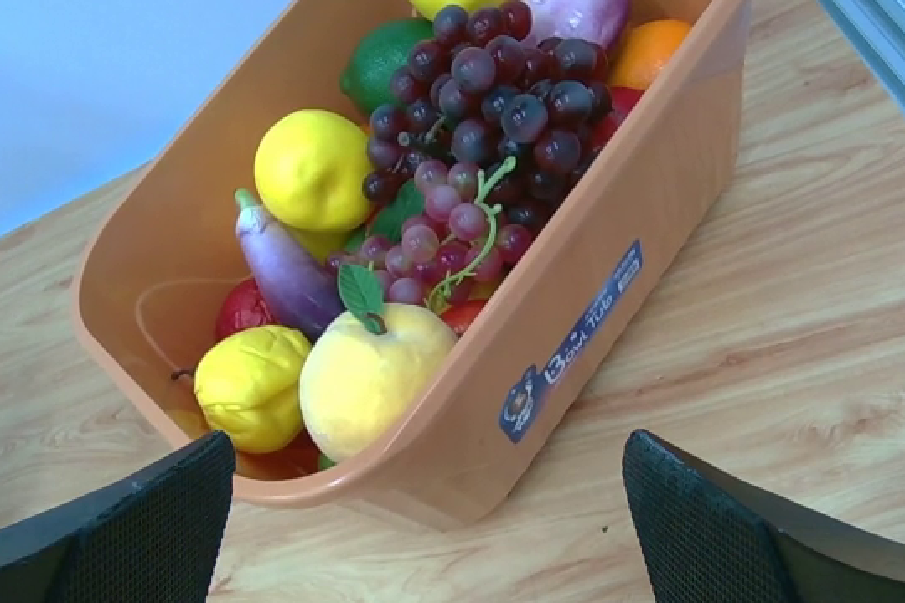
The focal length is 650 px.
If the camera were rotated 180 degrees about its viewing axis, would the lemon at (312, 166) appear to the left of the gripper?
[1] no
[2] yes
1

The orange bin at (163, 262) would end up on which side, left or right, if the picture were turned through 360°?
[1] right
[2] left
2

